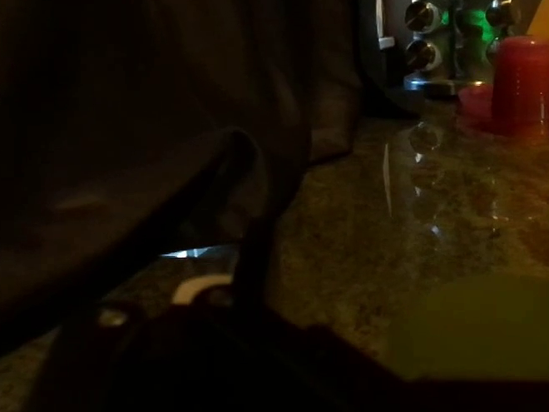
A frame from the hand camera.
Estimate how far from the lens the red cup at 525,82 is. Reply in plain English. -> 62.8 cm.
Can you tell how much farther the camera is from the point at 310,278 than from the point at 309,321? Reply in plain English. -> by 4.8 cm
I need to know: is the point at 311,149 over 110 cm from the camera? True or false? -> false
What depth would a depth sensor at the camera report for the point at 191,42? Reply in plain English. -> Maybe 54.2 cm.
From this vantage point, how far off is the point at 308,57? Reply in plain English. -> Maybe 79.1 cm.
